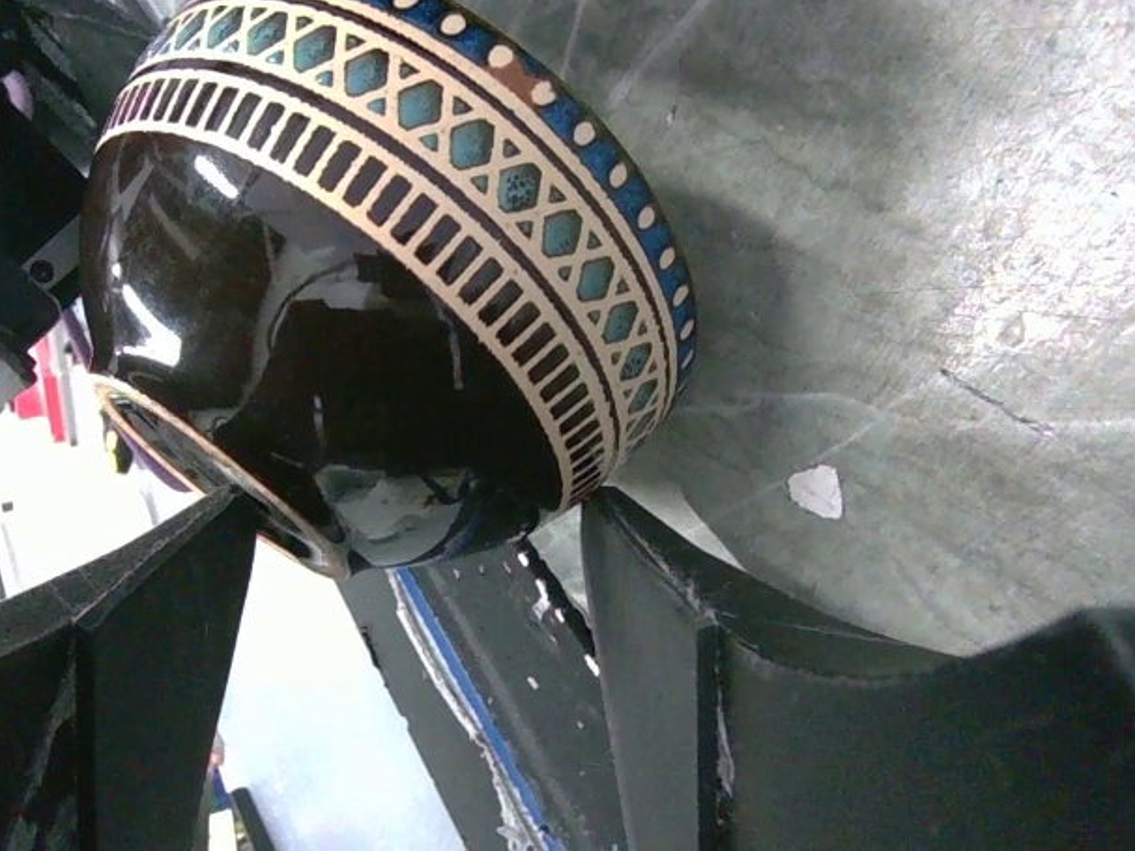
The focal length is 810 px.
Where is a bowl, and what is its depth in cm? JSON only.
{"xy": [387, 294], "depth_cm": 10.1}
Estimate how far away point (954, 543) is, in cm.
11.2
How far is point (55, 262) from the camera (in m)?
0.210
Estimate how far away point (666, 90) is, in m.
0.144
